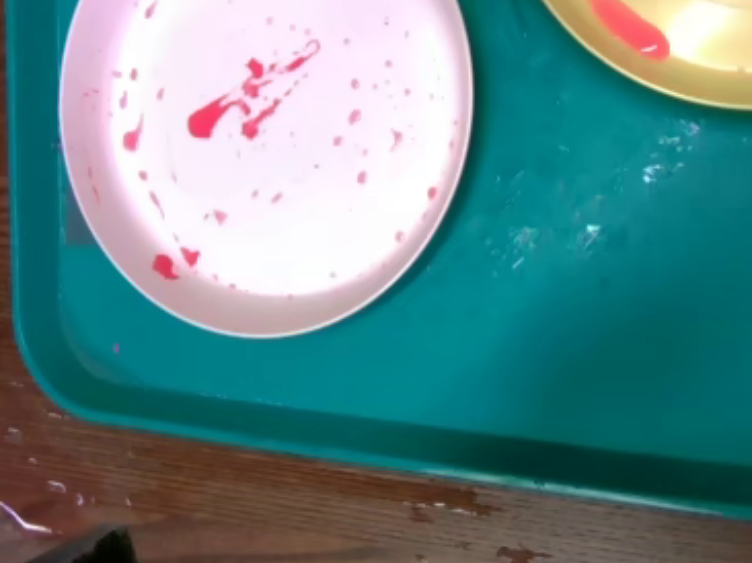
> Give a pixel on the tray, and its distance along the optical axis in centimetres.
<728, 319>, 25 centimetres
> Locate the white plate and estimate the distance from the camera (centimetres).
<266, 136>, 29 centimetres
